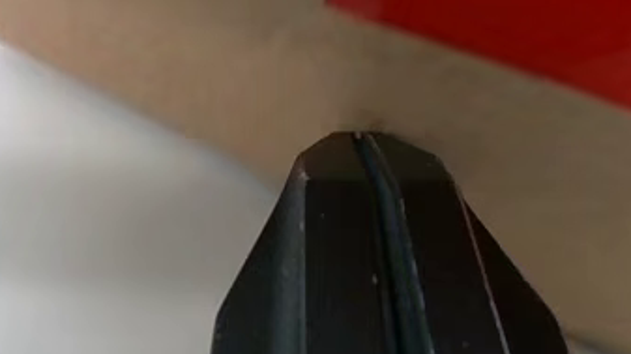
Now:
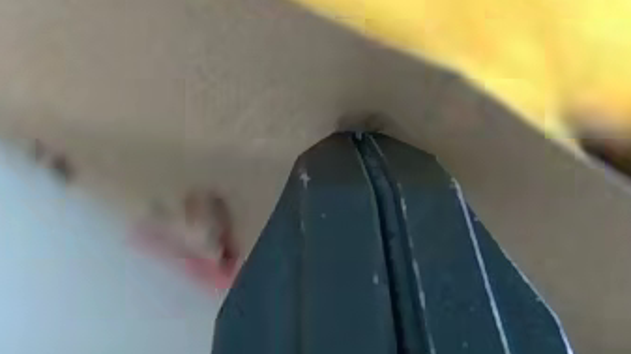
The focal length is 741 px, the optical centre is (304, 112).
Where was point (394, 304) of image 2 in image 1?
on the gripper
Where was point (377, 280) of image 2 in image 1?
on the gripper
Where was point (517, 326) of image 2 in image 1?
on the gripper
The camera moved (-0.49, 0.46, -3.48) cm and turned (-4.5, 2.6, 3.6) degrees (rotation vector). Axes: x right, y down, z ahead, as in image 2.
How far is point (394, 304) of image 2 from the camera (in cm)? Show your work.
Same point in image 1: it moves with the camera, so can't triangulate
Depth: about 6.5 cm
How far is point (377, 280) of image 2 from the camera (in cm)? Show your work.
Same point in image 1: it moves with the camera, so can't triangulate
Depth: about 6.5 cm
